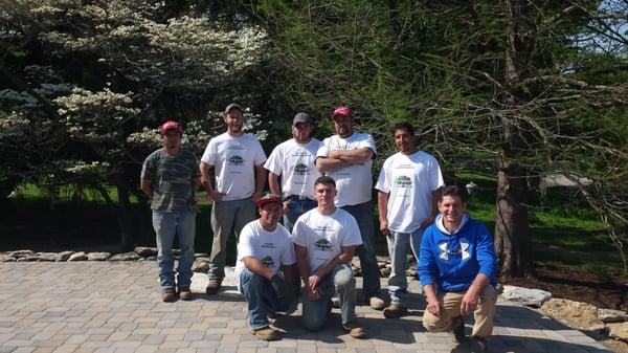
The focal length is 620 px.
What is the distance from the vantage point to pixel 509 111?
641cm

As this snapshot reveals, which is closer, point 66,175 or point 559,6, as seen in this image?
point 559,6

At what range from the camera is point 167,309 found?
5.42 meters

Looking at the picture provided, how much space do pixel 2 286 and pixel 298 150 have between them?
3434mm

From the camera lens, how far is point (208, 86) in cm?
930

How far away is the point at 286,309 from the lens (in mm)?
4953

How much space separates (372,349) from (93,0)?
700 cm

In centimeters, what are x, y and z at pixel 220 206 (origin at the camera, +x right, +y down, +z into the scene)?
(-87, 28, 572)

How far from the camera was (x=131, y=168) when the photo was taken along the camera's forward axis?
9.98 metres

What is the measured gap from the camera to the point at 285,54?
793 cm

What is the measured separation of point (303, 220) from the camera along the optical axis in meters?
4.89

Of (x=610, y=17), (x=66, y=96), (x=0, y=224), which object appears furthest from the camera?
(x=0, y=224)

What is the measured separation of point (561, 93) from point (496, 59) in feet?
2.81

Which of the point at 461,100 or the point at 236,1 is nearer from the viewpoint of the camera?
the point at 461,100

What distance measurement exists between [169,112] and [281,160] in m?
5.01

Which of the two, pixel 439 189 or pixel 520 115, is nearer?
pixel 439 189

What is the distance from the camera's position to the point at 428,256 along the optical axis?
4430mm

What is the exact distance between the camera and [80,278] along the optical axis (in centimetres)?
666

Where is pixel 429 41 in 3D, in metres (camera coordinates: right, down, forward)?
(1.37, -1.60, 7.34)

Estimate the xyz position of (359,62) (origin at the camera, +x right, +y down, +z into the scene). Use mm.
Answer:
(528, -1323, 7168)

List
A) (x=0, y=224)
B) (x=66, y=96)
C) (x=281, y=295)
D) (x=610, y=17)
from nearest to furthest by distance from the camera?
(x=281, y=295) < (x=610, y=17) < (x=66, y=96) < (x=0, y=224)

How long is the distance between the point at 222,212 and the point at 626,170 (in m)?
3.86

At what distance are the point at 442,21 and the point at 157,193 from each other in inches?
149
